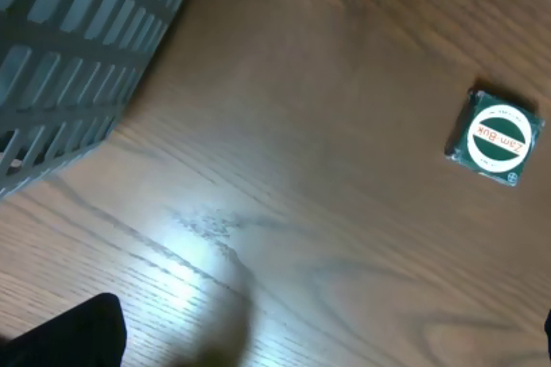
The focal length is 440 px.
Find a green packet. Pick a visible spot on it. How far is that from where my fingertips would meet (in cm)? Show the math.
Where the fingertips would meet: pixel (328, 320), depth ~ 9.5 cm
Green packet: pixel (496, 139), depth ~ 36.3 cm
Ahead = object depth - fingertip depth = 36.3 - 9.5 = 26.8 cm
Right of the fingertips ~ 13.6 cm
Down from the fingertips ~ -5.5 cm
Straight-line distance = sqrt(ahead**2 + right**2 + down**2) = sqrt(26.8**2 + 13.6**2 + (-5.5)**2) = 30.6 cm
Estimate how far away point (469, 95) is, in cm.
38.2
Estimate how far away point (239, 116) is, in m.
0.368
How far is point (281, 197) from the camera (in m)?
0.380
